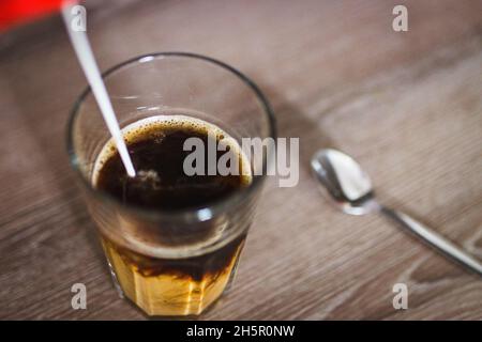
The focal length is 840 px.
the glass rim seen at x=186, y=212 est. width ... 8.1 cm.
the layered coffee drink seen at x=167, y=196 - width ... 6.5 cm.
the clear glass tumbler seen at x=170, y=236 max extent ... 11.5 cm.
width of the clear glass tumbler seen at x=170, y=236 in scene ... 7.9 cm.
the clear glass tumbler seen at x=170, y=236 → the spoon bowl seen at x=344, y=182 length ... 12.9 cm.
